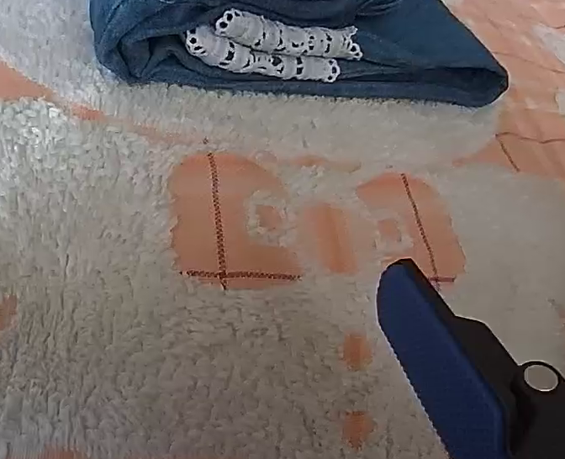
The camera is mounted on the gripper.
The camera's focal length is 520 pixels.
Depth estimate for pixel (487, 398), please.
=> About 77 millimetres.
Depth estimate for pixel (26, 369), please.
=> About 114 millimetres.
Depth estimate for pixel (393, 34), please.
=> About 220 millimetres.
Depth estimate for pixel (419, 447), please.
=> About 144 millimetres.
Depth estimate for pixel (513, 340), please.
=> About 169 millimetres.
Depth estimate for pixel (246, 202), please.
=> About 161 millimetres.
